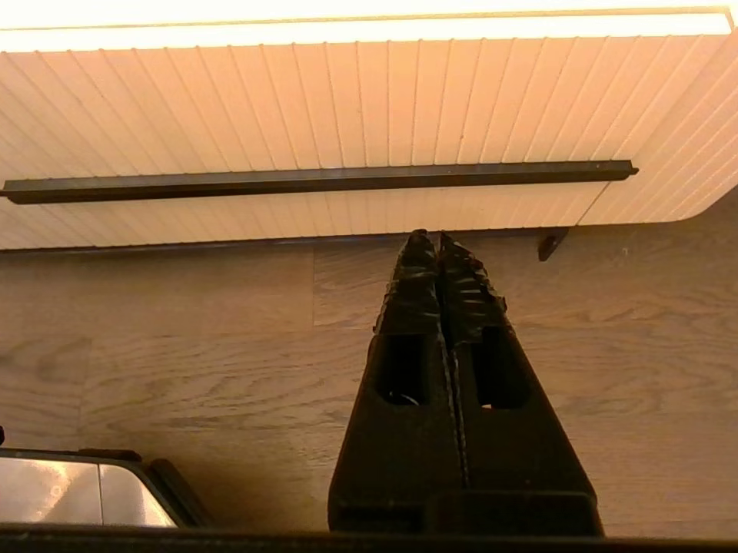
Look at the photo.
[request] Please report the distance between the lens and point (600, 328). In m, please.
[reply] 0.674 m
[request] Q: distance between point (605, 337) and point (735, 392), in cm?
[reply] 18.1 cm
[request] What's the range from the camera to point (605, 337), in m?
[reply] 0.669 m
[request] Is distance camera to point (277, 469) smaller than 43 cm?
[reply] No
